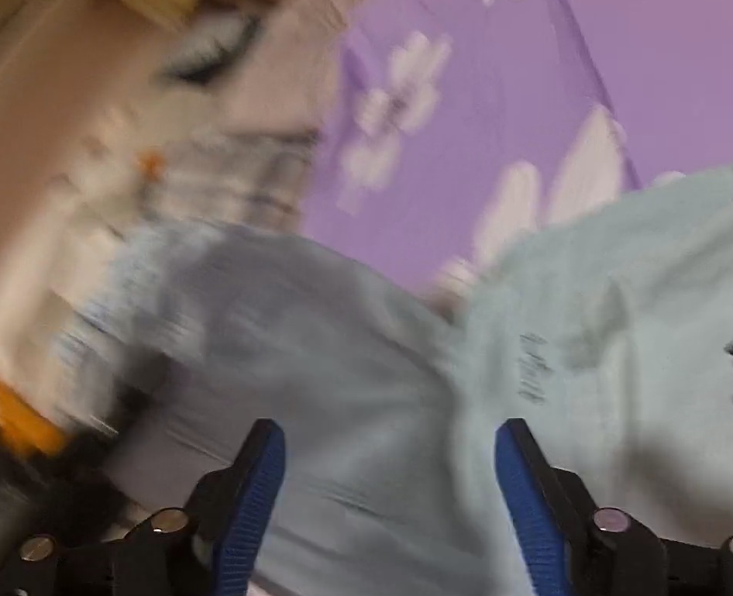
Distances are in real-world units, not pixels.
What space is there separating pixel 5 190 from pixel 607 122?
1.514 meters

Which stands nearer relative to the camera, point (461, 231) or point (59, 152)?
point (461, 231)

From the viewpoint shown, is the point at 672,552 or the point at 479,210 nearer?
the point at 672,552

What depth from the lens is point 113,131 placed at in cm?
115.7

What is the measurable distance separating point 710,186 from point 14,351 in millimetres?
1246

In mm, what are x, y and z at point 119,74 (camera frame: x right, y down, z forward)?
(-789, -702, 1263)

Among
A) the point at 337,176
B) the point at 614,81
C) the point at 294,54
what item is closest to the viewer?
the point at 614,81

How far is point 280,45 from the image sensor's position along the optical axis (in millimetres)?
956

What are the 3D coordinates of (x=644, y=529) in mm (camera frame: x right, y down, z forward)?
(49, 42, 69)

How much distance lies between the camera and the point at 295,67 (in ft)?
2.980

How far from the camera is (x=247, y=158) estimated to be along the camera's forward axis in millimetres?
905

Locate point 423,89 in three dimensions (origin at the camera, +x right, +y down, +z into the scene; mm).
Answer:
(60, -229, 492)

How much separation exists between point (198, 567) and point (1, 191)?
1.525 metres

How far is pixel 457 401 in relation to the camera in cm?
20.9

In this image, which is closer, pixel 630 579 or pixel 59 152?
pixel 630 579

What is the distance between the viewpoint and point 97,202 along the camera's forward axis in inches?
40.64

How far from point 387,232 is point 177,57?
3.890ft

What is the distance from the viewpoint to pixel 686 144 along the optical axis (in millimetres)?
155

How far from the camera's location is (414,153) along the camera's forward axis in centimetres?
43.6

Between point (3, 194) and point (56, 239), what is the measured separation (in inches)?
13.85

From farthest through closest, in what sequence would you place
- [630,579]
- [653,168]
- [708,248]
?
[653,168] > [708,248] > [630,579]

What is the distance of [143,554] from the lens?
0.218ft

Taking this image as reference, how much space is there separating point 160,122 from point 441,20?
0.859 metres
